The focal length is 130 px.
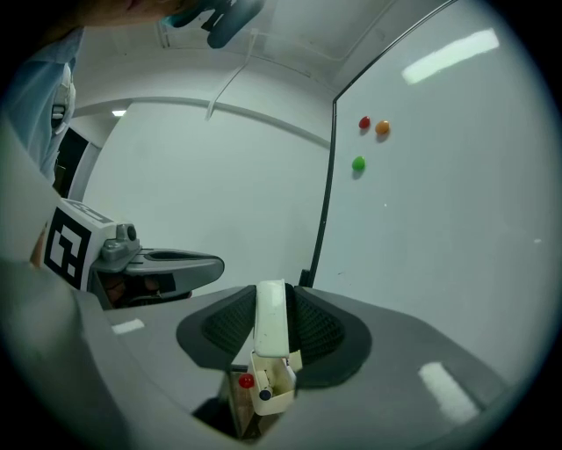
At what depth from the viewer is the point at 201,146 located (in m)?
0.807

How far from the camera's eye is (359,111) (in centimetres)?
22.9

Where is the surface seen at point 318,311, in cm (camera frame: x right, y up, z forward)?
(2.3, -5.4, 7.0)

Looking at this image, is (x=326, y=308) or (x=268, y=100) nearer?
(x=326, y=308)

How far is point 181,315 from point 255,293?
63 millimetres

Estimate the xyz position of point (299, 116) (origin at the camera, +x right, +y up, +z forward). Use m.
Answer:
(0.168, 0.949, 0.988)

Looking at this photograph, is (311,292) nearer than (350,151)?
Yes

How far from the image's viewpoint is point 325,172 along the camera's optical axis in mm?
1062

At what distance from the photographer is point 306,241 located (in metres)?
0.957

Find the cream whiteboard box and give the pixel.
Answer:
[275,399]

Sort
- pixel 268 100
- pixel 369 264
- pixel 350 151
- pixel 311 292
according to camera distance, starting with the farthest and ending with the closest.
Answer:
pixel 268 100
pixel 350 151
pixel 369 264
pixel 311 292

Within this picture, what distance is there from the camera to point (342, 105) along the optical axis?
298 mm

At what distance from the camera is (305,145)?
1.036 m

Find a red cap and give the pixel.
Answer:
(246, 381)

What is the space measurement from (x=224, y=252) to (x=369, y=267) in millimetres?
812

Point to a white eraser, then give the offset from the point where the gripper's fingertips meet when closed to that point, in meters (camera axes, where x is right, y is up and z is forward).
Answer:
[270,318], offset (-0.001, -0.020, -0.017)

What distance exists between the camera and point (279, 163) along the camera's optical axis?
95.5 cm

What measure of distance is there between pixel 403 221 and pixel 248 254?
2.701 ft

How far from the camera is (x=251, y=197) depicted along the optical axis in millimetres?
877

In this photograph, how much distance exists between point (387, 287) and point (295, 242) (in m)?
0.810
